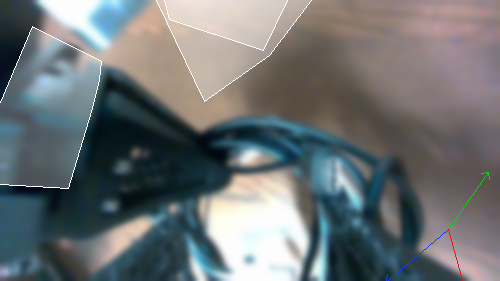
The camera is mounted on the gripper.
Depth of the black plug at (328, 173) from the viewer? 9.8 centimeters
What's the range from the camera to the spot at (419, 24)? 22.0 centimeters
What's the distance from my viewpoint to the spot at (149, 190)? 12.4 centimeters
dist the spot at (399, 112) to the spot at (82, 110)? 21.8 centimeters
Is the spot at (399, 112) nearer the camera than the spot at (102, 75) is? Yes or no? no
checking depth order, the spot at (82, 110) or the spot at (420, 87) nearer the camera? the spot at (82, 110)
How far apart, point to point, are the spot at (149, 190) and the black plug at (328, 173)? 8.4 centimeters
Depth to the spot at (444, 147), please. 18.5 centimeters
